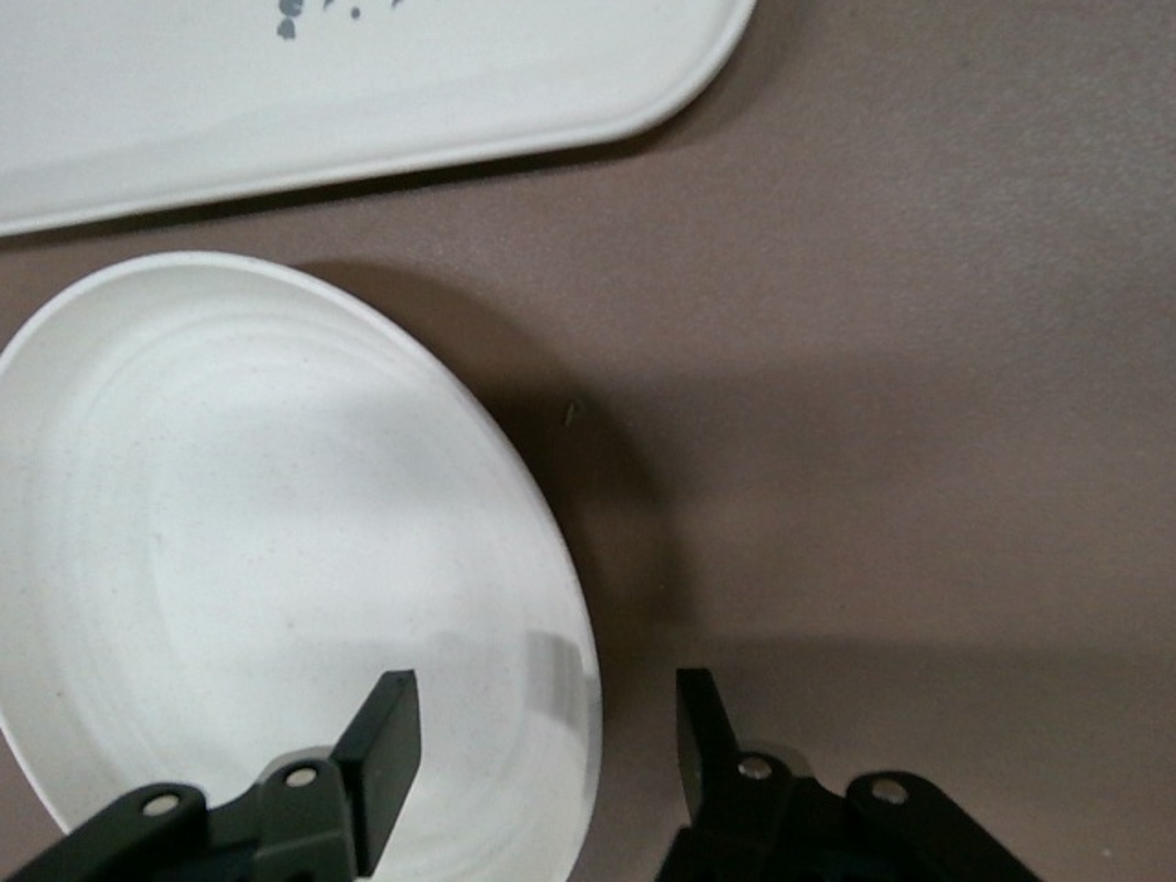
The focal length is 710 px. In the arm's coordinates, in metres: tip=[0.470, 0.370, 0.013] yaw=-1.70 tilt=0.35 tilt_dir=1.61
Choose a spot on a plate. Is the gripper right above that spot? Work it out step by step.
Plate: pixel (263, 509)
Where the gripper would land: (553, 692)
Gap right in the image ≈ -0.088 m
Gap up in the image ≈ 0.036 m
Image right, in the arm's axes = (cos(yaw), sin(yaw)) = (cos(-1.70), sin(-1.70)) = (-0.129, -0.992)
Image up, in the arm's axes = (-sin(yaw), cos(yaw)) = (0.992, -0.129)
Move = gap right * image right + gap up * image up = -0.088 * (-0.129, -0.992) + 0.036 * (0.992, -0.129) = (0.047, 0.083) m
Target = tip + move = (0.470, 0.370) + (0.047, 0.083) = (0.517, 0.453) m
Length of the move = sqrt(0.047^2 + 0.083^2) = 0.095 m
Lined up (within 0.02 m)? 0.095 >= 0.02, so no
